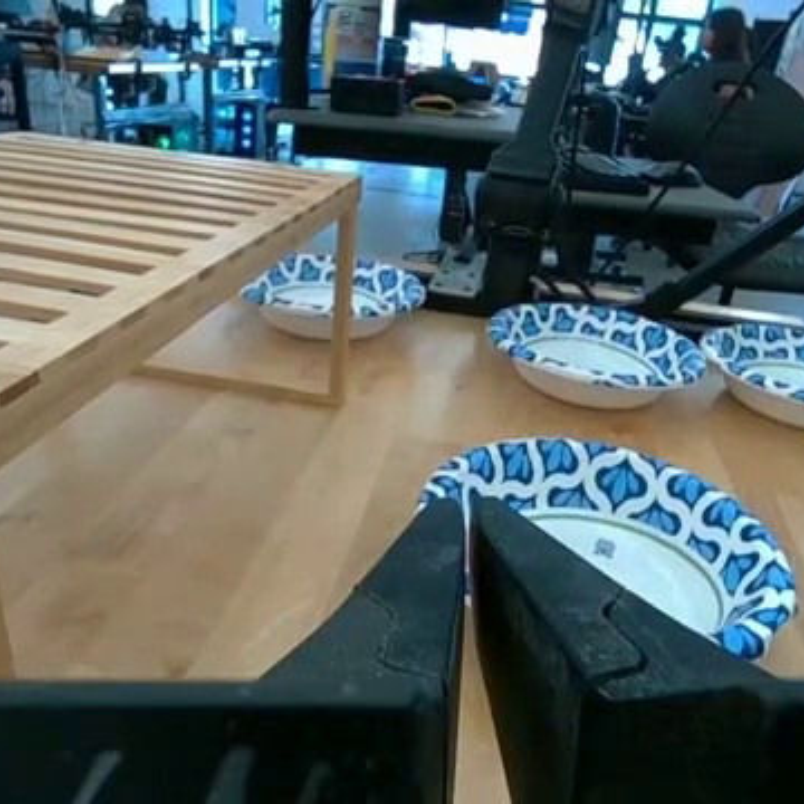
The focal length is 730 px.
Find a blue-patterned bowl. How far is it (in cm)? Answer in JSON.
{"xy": [662, 532], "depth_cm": 40.8}
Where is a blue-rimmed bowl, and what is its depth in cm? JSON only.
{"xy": [608, 356], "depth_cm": 66.3}
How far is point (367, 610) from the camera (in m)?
0.069
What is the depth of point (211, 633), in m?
0.336
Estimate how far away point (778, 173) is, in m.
1.673
